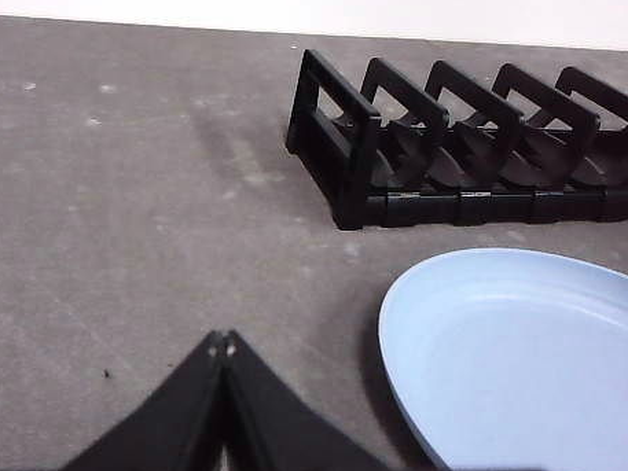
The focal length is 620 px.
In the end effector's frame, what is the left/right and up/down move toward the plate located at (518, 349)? right: 14.5 centimetres; down: 9.2 centimetres
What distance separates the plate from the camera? 30.6 centimetres
